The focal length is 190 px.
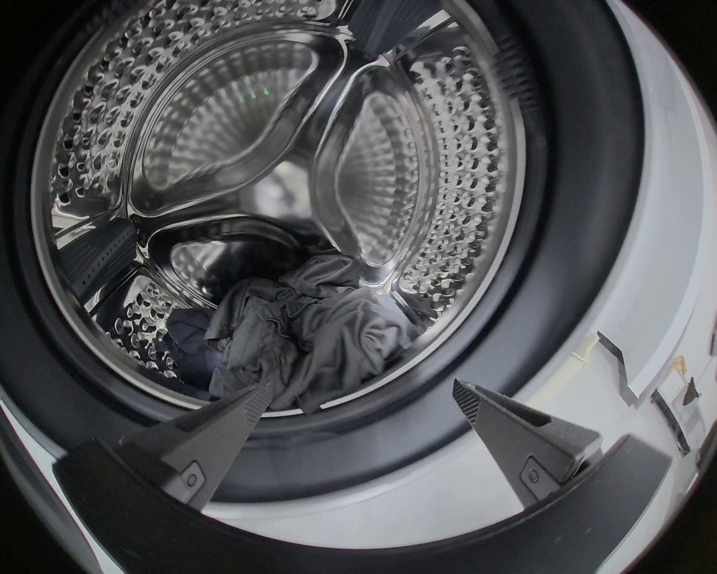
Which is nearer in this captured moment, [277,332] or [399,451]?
[399,451]

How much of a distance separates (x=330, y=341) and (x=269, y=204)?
19.0 centimetres

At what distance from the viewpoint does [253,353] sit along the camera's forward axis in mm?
168

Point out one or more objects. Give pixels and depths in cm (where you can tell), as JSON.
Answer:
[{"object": "clothes", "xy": [314, 337]}, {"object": "drum", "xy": [247, 150], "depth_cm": 18.9}]

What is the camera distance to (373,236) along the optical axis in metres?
0.332

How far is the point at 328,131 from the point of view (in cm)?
20.7

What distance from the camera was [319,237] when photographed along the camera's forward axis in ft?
0.931

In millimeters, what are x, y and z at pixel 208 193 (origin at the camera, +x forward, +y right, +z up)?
(201, -195, 123)

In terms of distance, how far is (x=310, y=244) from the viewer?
28.3 centimetres

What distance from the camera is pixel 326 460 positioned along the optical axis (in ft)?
0.383

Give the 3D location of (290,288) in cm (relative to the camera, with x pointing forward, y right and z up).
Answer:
(23.3, -8.2, -0.2)

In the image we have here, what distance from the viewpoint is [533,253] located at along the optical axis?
100 millimetres

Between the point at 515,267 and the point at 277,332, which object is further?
the point at 277,332

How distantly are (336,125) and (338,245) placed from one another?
0.576ft

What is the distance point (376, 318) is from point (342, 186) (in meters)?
0.198

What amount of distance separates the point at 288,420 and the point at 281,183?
257 millimetres

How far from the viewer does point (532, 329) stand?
0.317ft

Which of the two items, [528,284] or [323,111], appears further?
[323,111]
